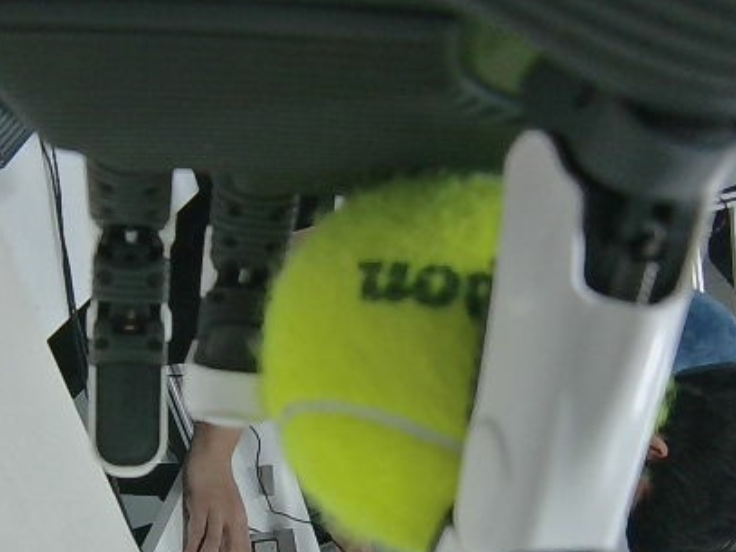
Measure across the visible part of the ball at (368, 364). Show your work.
Real size ≈ 4.7 cm
Edge pixels: (342, 531), (397, 181)
Size in the image = sqrt((397 - 342)^2 + (531 - 181)^2) = 354 px
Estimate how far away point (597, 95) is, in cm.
7.1
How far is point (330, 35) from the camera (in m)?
0.08
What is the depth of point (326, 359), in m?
0.10
